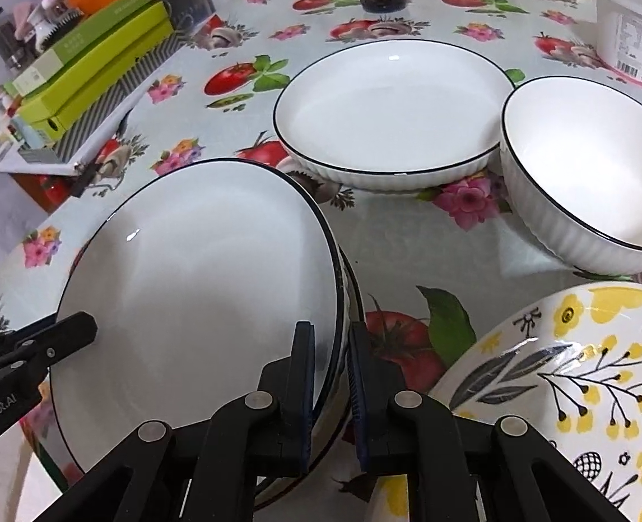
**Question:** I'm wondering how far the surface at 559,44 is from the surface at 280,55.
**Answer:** It's about 33.2 cm.

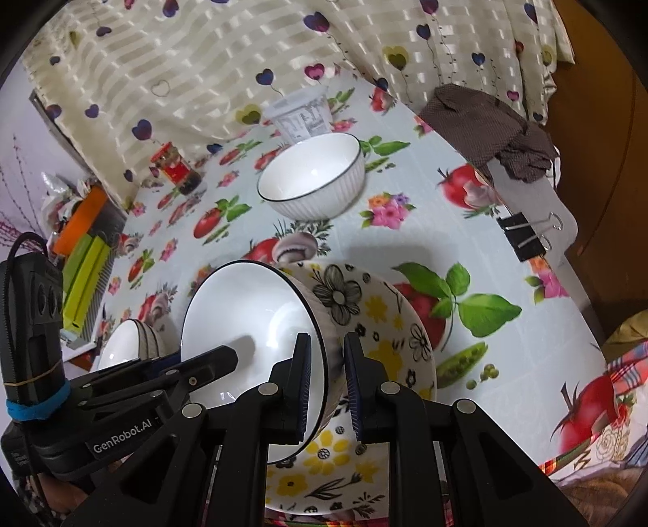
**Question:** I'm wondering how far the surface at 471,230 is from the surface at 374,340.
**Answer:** It's about 13.5 cm.

